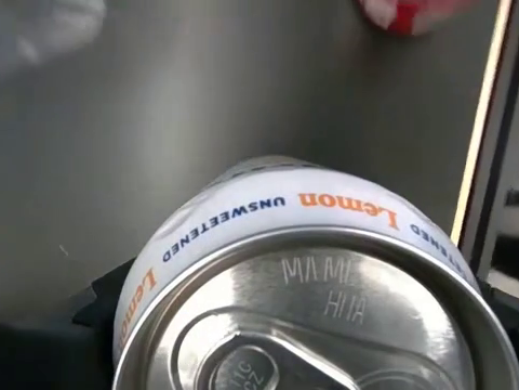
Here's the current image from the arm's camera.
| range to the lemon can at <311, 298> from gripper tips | 59 millimetres |
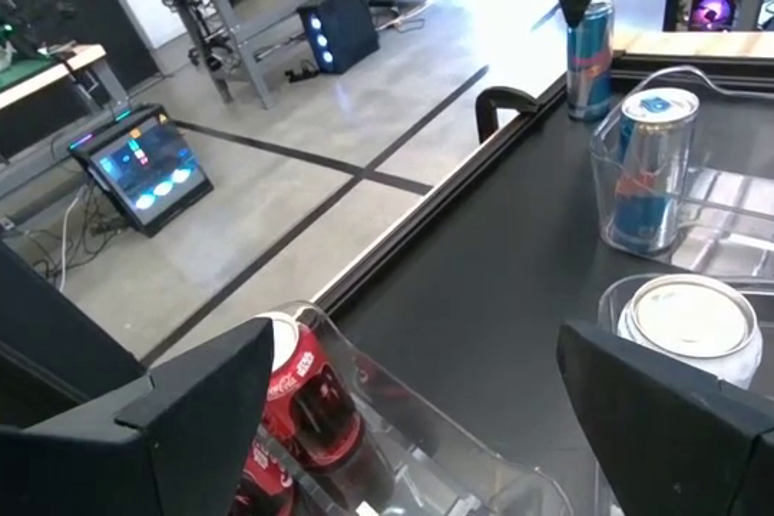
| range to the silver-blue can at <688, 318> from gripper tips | 207 millimetres |
